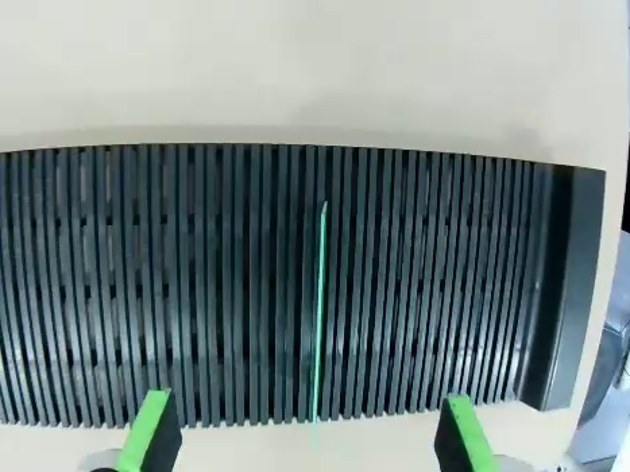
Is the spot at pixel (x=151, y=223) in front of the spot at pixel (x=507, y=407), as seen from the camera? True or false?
True.

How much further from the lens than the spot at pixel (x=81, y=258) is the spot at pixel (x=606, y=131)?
83 millimeters.

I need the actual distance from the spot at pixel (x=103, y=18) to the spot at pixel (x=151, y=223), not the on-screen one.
134 millimeters.

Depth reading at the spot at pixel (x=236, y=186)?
271 millimeters.

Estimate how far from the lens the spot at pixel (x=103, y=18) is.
259 millimeters.

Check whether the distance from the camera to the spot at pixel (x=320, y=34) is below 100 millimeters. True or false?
False.

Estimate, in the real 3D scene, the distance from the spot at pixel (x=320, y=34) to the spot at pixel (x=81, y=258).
199 millimeters.

